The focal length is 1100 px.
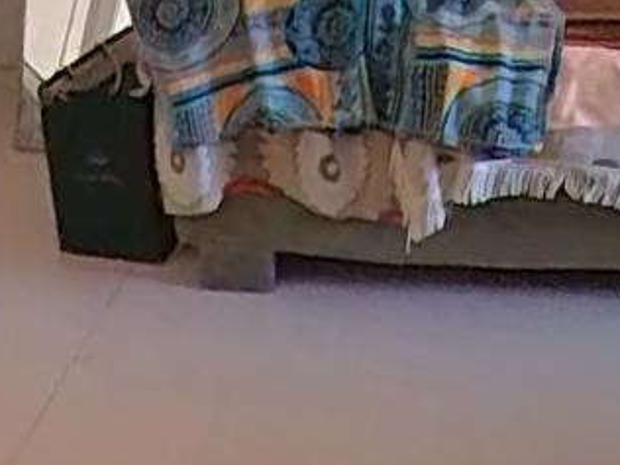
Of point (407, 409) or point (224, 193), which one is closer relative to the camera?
point (224, 193)

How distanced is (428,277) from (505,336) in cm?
13.5

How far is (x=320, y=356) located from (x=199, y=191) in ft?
1.291

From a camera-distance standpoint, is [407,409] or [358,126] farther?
[407,409]

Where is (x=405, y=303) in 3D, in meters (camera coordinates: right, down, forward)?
(0.136, 0.100, 1.573)

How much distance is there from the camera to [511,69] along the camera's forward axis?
1.198 metres

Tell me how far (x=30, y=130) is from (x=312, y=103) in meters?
0.884

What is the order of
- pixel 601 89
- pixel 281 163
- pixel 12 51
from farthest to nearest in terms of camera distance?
pixel 12 51, pixel 281 163, pixel 601 89

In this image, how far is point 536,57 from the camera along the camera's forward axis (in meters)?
1.215

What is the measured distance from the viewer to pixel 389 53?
1.257m

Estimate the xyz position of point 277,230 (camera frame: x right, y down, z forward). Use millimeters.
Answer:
(-43, -3, 1449)

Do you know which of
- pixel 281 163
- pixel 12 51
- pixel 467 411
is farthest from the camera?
pixel 12 51

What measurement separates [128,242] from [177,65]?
1.127ft

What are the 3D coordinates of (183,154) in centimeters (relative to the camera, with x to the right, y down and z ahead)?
(-15.7, -9.7, 136.1)

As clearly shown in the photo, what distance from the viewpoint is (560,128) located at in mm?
1251

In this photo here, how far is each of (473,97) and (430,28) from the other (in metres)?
0.107

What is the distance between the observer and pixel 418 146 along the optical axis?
129.1 centimetres

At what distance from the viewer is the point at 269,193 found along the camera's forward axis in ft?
4.662

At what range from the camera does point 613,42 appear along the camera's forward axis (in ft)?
4.072

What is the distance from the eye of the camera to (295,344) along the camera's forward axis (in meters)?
1.654

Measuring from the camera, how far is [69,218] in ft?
5.271

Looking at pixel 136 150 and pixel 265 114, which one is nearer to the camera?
pixel 265 114

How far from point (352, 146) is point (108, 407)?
0.789 m
